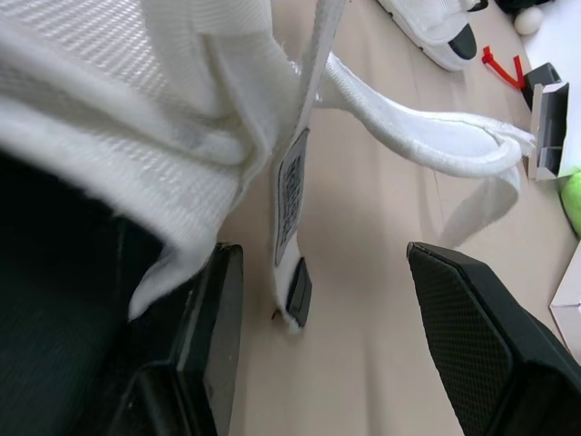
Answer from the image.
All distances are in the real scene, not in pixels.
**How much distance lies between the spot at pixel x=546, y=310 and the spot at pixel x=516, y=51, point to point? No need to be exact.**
Approximately 44 centimeters

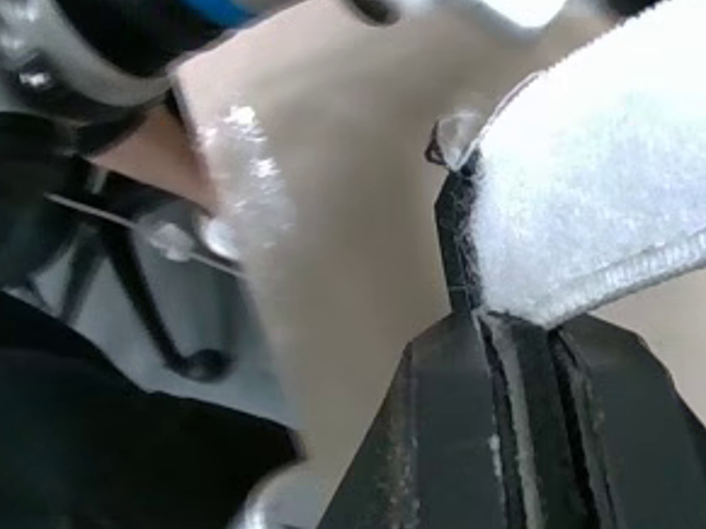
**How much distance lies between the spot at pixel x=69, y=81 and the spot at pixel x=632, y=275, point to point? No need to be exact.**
Approximately 22 centimeters

